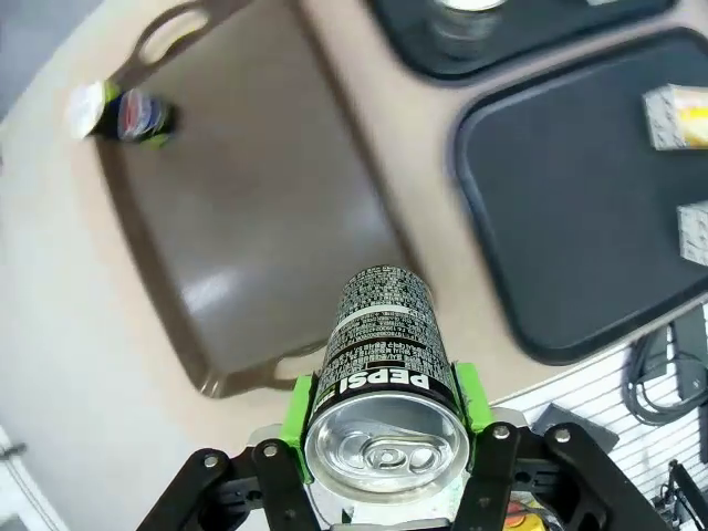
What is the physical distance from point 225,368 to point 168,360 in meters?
0.084

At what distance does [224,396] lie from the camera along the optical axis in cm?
41.6

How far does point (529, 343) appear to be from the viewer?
0.359 m

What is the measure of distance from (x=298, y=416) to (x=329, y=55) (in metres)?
0.332

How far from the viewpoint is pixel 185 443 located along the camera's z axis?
0.485 m

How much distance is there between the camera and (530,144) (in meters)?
0.318

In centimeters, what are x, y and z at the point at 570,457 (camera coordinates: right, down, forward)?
(5.1, 4.2, 8.3)

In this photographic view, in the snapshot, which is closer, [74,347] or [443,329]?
[443,329]

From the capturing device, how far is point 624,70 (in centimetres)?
28.0

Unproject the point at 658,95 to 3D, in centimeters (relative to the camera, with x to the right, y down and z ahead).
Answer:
(26.3, -16.8, 25.4)

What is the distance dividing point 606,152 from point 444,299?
0.689ft

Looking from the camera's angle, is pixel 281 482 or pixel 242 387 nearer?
pixel 281 482

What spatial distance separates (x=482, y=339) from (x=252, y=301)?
0.235 metres

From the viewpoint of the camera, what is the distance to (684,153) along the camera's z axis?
287 mm

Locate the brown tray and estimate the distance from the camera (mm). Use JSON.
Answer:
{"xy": [256, 221], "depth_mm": 380}

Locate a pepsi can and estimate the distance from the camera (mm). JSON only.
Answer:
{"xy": [382, 333], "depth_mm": 130}

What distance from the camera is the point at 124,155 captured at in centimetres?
39.0

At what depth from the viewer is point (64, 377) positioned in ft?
1.690

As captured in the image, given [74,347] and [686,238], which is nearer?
[686,238]
